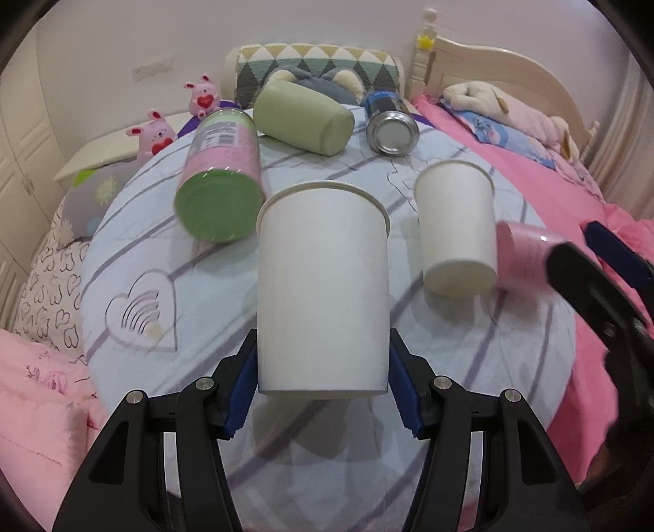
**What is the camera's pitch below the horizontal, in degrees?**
53 degrees.

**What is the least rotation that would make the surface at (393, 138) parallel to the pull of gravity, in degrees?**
4 degrees.

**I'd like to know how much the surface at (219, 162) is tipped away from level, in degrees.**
6 degrees.

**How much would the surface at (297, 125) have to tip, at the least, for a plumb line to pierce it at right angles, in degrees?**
76 degrees.

